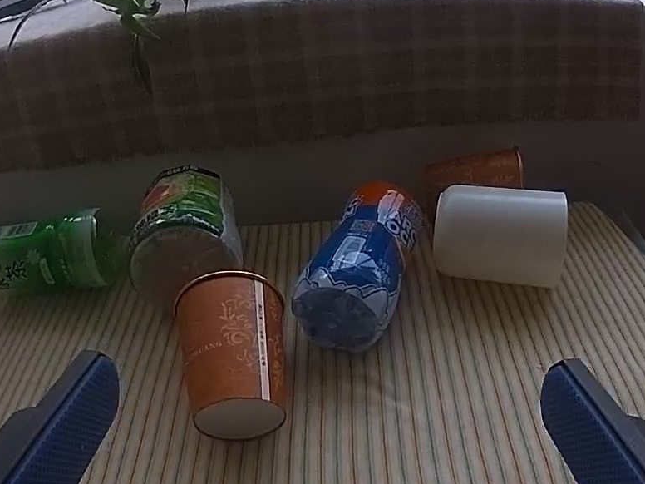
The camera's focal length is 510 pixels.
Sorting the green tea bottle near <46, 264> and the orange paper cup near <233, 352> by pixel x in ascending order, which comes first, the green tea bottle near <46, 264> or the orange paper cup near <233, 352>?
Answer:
the green tea bottle
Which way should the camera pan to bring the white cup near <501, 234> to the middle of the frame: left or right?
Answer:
right
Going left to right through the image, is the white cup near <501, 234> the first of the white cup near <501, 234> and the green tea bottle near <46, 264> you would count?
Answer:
no
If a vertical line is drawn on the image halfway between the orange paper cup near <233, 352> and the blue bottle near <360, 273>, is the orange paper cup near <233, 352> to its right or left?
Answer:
left
